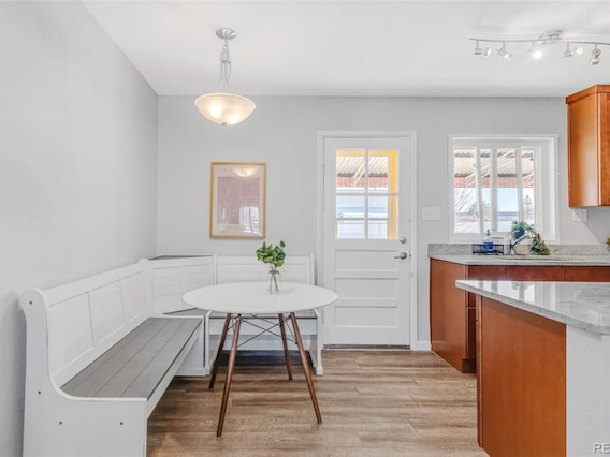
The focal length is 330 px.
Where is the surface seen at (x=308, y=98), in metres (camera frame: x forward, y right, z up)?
(3.19, 0.04, 1.26)

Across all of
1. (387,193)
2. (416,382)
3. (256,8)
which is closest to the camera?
(256,8)

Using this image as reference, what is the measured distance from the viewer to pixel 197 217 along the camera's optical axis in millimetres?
3202

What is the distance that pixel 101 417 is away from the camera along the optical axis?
1.38 metres

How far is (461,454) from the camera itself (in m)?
1.65

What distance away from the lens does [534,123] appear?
312 cm

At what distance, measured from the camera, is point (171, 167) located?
10.5 feet

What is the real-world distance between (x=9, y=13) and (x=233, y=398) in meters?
2.26

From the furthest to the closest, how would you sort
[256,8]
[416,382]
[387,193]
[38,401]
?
[387,193] > [416,382] > [256,8] > [38,401]

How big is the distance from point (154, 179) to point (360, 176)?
192 cm

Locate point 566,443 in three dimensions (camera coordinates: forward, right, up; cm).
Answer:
(100, 82, -67)

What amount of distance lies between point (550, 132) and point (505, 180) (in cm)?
61

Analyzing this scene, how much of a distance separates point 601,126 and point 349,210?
7.52ft

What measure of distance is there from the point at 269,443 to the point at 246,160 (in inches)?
91.3

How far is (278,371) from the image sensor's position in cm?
263

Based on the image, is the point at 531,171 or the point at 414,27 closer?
the point at 414,27

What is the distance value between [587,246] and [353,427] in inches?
113

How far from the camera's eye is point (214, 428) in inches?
74.3

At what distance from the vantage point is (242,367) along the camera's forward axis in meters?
2.72

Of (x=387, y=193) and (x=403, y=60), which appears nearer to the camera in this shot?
(x=403, y=60)

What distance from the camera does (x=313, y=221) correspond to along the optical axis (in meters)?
3.18

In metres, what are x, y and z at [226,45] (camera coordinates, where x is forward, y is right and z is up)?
(2.26, -0.53, 1.23)

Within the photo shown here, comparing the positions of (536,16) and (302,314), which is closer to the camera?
(536,16)
